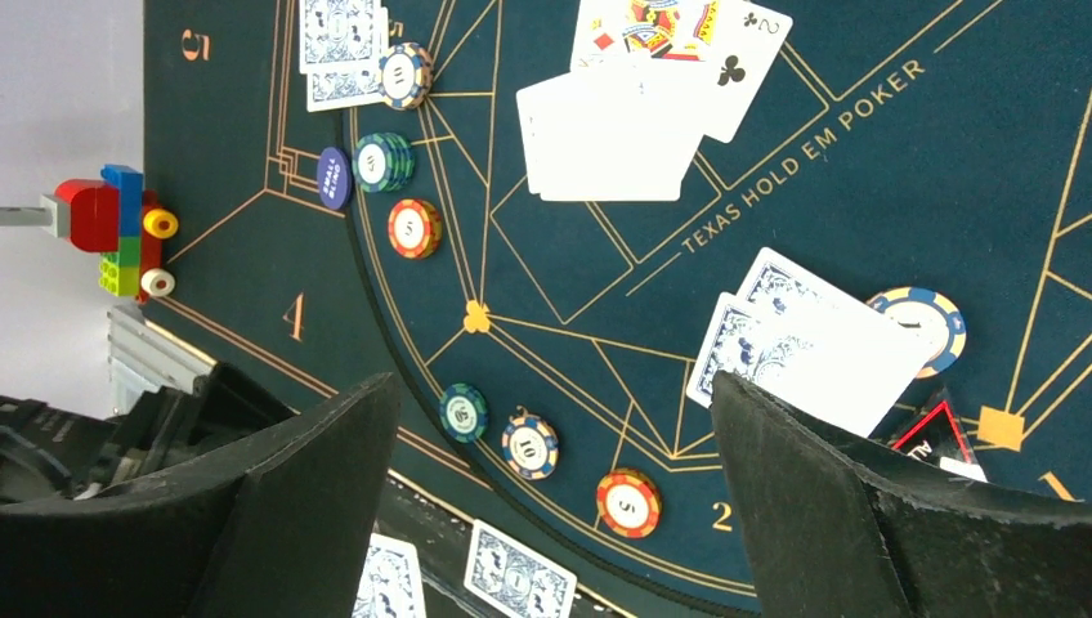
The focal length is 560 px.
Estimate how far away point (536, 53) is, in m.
0.335
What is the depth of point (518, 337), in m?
0.370
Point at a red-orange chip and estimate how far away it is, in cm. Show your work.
Pixel: (415, 224)
Endpoints: (415, 198), (415, 258)
Apparent size = 258 - 198 = 60 px
Actual size ≈ 4.0 cm
Depth = focal length * actual size / apparent size = 560 * 4.0 / 60 = 37.3 cm
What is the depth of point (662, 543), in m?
0.338
